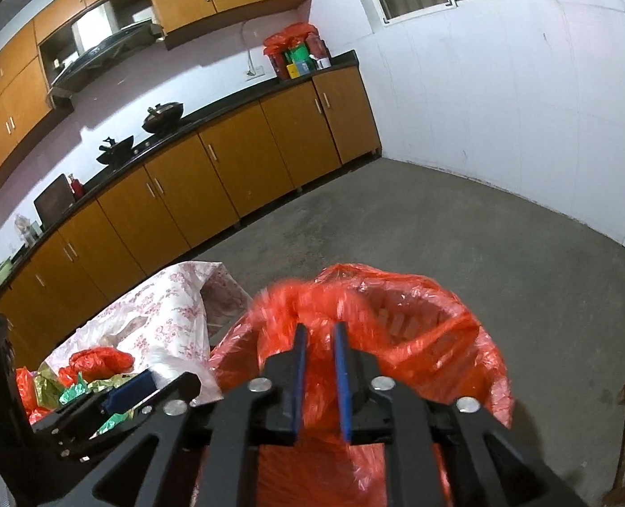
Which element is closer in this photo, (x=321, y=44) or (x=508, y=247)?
(x=508, y=247)

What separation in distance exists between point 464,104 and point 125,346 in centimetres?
158.1

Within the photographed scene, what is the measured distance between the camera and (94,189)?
4.143ft

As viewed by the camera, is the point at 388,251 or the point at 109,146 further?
the point at 109,146

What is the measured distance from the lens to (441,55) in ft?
3.33

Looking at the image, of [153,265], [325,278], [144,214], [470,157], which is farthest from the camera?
[153,265]

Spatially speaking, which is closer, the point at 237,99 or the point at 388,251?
the point at 388,251

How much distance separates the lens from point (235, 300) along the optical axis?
66.9 centimetres

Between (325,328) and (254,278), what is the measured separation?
122.0 cm

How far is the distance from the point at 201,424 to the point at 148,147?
1.76 metres

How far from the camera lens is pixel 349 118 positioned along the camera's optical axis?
176.3 centimetres

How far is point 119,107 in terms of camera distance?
1.51m

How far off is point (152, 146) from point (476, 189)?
1.84m

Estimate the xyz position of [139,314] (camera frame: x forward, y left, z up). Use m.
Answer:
(0.407, 0.304, -0.104)

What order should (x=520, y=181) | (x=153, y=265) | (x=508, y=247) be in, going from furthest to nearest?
(x=153, y=265) > (x=520, y=181) > (x=508, y=247)

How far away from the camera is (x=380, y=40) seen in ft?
4.22

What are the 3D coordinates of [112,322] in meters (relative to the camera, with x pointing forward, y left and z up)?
(0.383, 0.355, -0.118)

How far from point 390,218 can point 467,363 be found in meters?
1.18

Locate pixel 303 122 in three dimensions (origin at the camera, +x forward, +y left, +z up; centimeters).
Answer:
(166.0, 6.3, 85.2)

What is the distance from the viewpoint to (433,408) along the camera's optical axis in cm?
6.6

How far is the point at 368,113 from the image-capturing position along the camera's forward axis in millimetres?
1803

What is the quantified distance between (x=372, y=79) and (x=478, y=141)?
0.87 meters

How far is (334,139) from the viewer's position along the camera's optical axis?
1.79 metres
